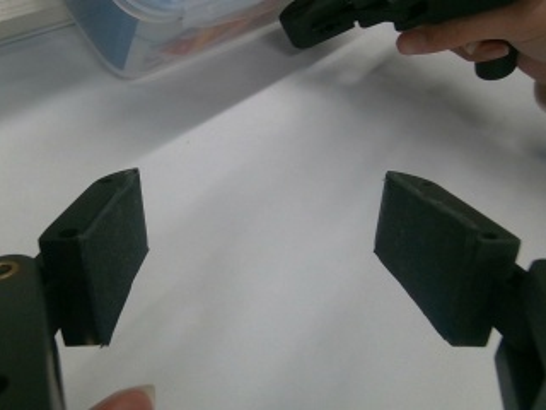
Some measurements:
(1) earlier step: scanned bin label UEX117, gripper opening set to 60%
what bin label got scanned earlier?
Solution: UEX117
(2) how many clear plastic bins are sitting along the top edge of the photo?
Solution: just one
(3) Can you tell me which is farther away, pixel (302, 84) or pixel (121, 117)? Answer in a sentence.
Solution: In this photo, of pixel (302, 84) and pixel (121, 117), the more distant one is pixel (302, 84).
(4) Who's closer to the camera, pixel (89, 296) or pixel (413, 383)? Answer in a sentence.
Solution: When pixel (89, 296) and pixel (413, 383) are compared by distance to the camera, the closer is pixel (89, 296).
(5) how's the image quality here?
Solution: it's a bit dim and soft, with blurry shadows across the white surface.
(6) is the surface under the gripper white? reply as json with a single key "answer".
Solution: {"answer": "yes"}
